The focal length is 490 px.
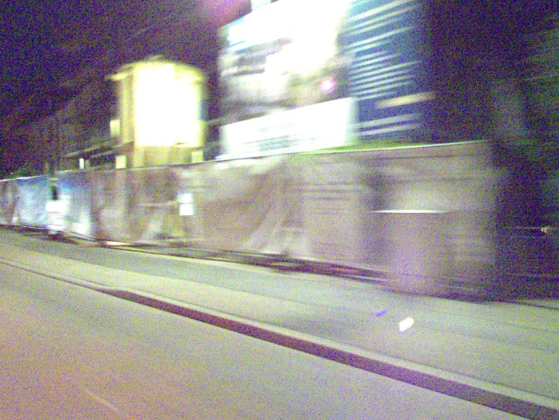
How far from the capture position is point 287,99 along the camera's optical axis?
30.2ft

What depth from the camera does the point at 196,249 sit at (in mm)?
10638

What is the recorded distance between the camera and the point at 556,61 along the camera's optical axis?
19.7 ft

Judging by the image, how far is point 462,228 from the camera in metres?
6.09

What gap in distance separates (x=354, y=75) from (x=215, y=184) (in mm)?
3488

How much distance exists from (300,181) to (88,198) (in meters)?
7.18

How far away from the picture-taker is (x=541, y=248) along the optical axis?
7.82m

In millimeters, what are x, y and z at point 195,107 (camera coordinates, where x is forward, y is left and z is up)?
(13773, 2284, 2756)

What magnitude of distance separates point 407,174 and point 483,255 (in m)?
1.49

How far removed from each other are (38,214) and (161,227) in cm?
949

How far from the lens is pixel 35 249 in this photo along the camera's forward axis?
44.1 ft

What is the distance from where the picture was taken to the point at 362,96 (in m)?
7.89

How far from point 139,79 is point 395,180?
868cm

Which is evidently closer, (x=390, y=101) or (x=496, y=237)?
(x=496, y=237)

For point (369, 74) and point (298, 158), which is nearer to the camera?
point (369, 74)

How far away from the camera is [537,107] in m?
12.6

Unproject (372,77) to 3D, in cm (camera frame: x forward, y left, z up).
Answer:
(774, -152, 209)

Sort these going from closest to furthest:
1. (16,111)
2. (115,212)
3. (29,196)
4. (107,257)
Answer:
1. (107,257)
2. (115,212)
3. (29,196)
4. (16,111)

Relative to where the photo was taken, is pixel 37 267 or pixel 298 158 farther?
pixel 37 267

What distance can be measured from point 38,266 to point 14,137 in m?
48.4

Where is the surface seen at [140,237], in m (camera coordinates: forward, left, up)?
(11.86, 3.18, -0.59)

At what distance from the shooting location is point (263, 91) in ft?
31.9

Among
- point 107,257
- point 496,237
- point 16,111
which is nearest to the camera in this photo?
point 496,237
